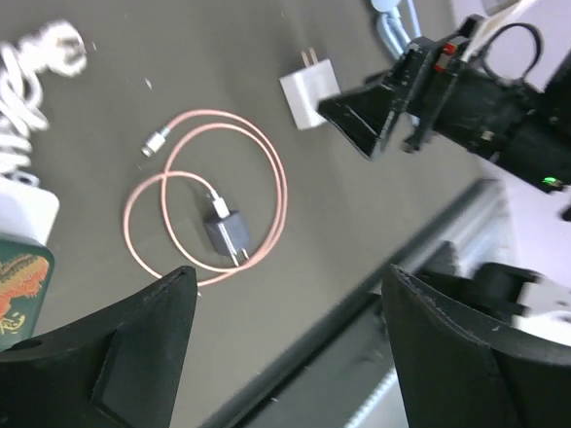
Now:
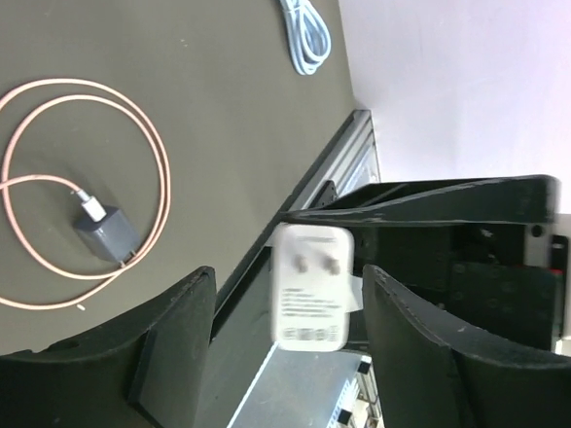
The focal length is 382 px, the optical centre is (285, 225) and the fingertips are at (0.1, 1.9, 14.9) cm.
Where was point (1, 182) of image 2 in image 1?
[163, 173]
